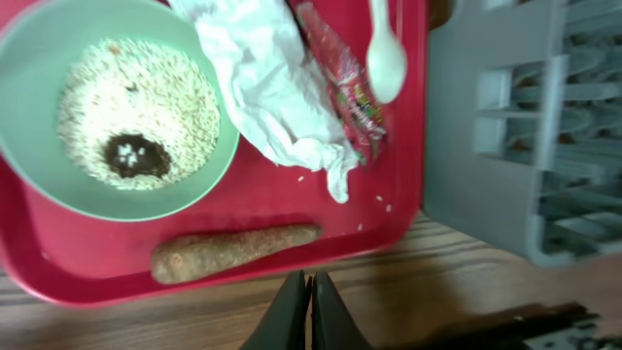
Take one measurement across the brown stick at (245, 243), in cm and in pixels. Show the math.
Physical size ≈ 12.2 cm
Edge pixels: (151, 267), (319, 225)
Size in pixels = √((319 − 151)² + (267 − 225)²) = 173 px
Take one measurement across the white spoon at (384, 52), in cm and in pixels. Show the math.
Physical size ≈ 3.0 cm
Edge pixels: (367, 52), (404, 52)
Size in pixels = 404 − 367 = 37 px
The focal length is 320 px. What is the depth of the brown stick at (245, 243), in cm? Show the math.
Distance = focal length × physical size ÷ size in pixels = 320 × 12.2 ÷ 173 = 22.6 cm
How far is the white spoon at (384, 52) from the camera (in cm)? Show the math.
Distance = focal length × physical size ÷ size in pixels = 320 × 3.0 ÷ 37 = 25.9 cm
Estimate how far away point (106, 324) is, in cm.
23.6
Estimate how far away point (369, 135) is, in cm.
24.1
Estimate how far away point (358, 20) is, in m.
0.235
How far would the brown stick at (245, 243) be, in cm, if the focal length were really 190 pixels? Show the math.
Distance = focal length × physical size ÷ size in pixels = 190 × 12.2 ÷ 173 = 13.4 cm
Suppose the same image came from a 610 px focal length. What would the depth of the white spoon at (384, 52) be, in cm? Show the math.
Distance = focal length × physical size ÷ size in pixels = 610 × 3.0 ÷ 37 = 49.5 cm
